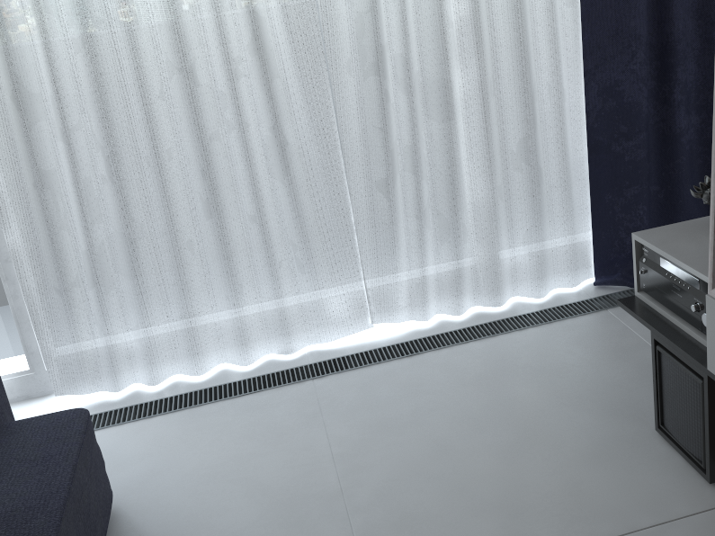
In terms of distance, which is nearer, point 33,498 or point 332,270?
point 33,498

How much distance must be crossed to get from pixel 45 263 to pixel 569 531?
182cm

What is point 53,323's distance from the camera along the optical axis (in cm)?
273

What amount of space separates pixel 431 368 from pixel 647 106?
1265 mm

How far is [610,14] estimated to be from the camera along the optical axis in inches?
106

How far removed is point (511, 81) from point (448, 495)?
4.69 feet

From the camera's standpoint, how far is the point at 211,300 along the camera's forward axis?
283 cm

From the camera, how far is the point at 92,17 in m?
2.40

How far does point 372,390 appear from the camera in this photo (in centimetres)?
259

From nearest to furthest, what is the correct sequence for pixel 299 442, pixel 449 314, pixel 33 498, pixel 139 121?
1. pixel 33 498
2. pixel 299 442
3. pixel 139 121
4. pixel 449 314

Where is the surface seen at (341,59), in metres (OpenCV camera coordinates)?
(-0.05, -0.69, 2.59)

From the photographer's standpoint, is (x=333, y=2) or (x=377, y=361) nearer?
(x=333, y=2)

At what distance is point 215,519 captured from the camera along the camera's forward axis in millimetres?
2120

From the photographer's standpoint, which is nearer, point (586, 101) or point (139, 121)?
point (139, 121)

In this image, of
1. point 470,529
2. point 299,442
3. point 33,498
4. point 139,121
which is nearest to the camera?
point 33,498

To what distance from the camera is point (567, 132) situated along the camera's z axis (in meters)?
2.83

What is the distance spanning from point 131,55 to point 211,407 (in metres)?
1.15

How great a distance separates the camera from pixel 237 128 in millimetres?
2597

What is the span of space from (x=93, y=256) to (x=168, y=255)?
0.24 meters

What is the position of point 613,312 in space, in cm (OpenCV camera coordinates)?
(91, 16, 281)

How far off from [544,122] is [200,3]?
1.26 m

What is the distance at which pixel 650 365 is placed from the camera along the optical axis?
2448mm

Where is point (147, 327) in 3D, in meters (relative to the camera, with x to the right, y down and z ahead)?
(-0.71, 0.20, 2.76)
